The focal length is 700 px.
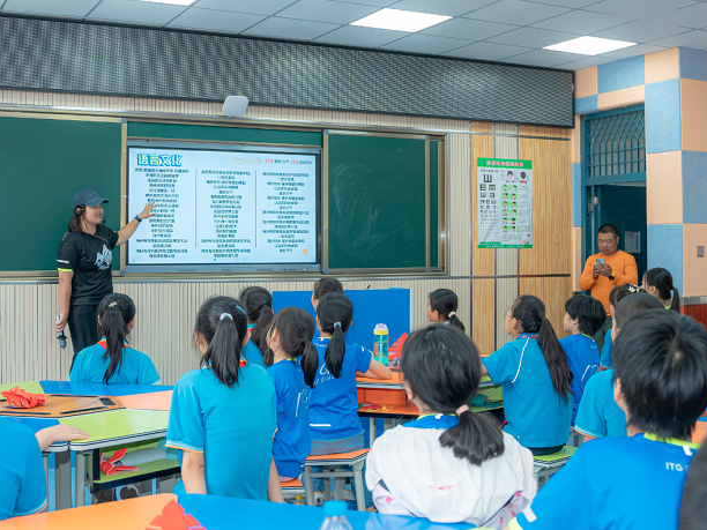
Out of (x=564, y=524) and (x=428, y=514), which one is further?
(x=428, y=514)

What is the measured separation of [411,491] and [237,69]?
199 inches

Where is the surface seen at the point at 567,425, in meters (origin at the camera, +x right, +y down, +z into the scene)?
(1.05, 0.79, 3.44)

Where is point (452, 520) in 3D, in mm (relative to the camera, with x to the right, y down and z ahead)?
(236, 609, 1670)

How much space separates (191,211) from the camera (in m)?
6.07

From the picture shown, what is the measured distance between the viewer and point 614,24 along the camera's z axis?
5.85 metres

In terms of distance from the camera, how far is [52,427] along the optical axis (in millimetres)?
2432

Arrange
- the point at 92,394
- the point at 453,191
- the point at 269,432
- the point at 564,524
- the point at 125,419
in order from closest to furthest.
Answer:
the point at 564,524 → the point at 269,432 → the point at 125,419 → the point at 92,394 → the point at 453,191

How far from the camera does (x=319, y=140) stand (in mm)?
6549

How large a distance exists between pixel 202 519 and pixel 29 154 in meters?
4.55

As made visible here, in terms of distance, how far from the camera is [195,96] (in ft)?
19.4

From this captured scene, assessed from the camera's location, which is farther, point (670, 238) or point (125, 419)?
point (670, 238)

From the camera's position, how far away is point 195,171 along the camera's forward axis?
608 centimetres

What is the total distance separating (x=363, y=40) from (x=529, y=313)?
149 inches

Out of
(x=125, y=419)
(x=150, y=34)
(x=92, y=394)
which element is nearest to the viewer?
(x=125, y=419)

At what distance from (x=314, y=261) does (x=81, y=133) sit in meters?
2.30

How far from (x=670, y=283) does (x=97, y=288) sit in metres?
4.20

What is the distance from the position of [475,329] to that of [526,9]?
3.15m

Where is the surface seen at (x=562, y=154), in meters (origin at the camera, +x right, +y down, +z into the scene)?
(2.25, -1.20, 7.57)

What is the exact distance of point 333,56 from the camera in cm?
644

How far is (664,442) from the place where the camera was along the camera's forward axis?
4.48 ft

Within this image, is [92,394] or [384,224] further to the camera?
[384,224]

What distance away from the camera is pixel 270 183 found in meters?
6.38
